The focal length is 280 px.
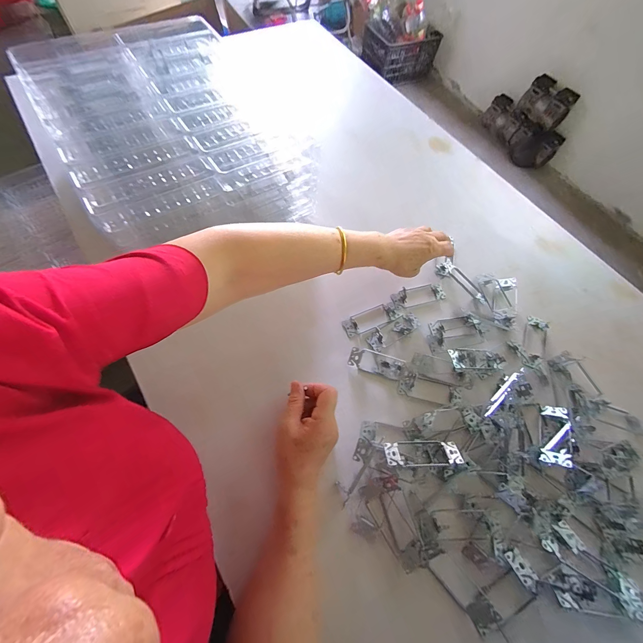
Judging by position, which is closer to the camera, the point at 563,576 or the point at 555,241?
the point at 563,576

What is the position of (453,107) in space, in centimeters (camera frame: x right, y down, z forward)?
(98.8, -160.8, 213.6)

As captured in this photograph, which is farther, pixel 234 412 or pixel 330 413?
pixel 234 412

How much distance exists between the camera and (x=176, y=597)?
0.758 feet

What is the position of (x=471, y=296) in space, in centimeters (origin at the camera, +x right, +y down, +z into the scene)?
(28.9, -4.9, 55.0)

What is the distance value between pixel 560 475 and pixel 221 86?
952 millimetres

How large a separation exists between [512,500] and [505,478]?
0.099 feet

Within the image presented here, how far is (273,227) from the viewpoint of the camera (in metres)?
0.358

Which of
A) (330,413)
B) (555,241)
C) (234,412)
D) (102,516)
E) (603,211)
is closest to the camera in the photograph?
(102,516)

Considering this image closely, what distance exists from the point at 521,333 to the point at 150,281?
59.7cm

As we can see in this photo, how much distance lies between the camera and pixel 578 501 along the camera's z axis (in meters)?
0.424

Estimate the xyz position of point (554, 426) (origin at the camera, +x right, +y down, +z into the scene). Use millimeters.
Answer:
(377, 170, 462)

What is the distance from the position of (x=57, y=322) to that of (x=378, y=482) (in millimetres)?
404

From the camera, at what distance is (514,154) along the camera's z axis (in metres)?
2.006

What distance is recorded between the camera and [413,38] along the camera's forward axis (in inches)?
78.17

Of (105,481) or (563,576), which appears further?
(563,576)

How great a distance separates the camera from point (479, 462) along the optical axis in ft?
1.371

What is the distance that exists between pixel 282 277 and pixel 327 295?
159 millimetres

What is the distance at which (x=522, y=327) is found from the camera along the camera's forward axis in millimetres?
536

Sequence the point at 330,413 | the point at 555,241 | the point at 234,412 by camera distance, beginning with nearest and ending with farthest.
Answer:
1. the point at 330,413
2. the point at 234,412
3. the point at 555,241

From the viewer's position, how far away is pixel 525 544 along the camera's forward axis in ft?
1.282

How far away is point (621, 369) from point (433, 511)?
1.510 ft

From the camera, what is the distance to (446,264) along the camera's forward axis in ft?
1.884
